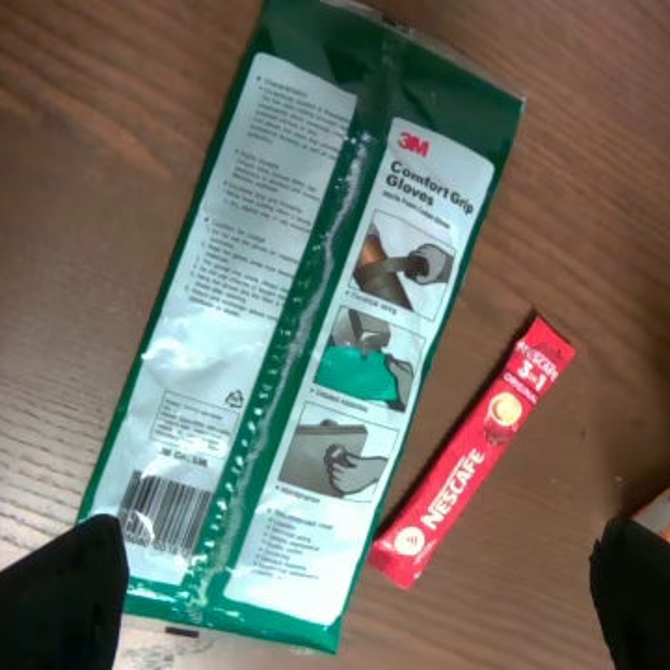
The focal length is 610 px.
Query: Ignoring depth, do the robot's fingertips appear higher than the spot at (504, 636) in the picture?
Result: yep
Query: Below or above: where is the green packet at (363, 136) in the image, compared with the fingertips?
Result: above
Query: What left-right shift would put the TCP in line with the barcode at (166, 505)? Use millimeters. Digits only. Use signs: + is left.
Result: 83
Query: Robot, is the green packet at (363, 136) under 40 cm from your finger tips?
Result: yep
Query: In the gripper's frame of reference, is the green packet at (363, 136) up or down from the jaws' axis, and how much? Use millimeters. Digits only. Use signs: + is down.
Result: -31
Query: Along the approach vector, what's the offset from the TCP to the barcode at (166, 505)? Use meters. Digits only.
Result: 0.137
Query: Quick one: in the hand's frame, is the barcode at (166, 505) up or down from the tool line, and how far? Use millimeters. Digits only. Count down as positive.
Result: 113
